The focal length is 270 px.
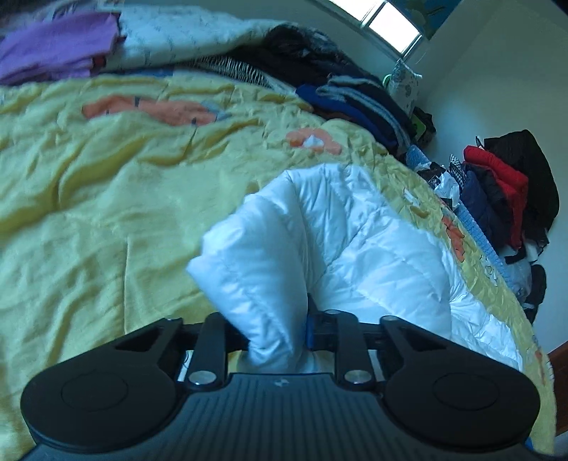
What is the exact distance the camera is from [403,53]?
1.725 m

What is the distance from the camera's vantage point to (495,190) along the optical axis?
1.128m

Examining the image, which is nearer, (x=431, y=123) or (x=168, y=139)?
(x=168, y=139)

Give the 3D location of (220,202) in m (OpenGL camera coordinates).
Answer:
(-0.051, 0.028, -0.223)

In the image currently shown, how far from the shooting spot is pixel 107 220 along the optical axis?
0.162m

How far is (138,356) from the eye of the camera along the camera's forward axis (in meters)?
0.062

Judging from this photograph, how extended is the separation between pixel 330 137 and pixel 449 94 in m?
2.486

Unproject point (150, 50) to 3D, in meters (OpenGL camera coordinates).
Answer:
(-0.261, 0.372, -0.391)

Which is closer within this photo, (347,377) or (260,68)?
(347,377)

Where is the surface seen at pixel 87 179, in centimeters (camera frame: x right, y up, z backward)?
(-16.6, 4.8, -18.1)

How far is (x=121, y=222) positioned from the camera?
0.167 meters

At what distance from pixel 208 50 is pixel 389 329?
0.675m

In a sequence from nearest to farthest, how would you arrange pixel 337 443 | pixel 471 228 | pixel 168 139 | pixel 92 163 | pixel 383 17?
pixel 337 443 → pixel 92 163 → pixel 168 139 → pixel 471 228 → pixel 383 17

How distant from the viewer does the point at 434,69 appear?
73.90 inches

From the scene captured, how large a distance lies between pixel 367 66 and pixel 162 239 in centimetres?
224.2

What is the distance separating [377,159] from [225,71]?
1.388 ft

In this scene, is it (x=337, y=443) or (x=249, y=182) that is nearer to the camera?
(x=337, y=443)

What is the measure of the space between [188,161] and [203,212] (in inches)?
3.49

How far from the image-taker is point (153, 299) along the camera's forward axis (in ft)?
0.501

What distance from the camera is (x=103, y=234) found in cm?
15.4

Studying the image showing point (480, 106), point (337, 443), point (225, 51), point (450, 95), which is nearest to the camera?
point (337, 443)

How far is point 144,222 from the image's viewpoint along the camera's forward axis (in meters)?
0.179

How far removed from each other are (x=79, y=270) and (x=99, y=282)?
0.052 ft
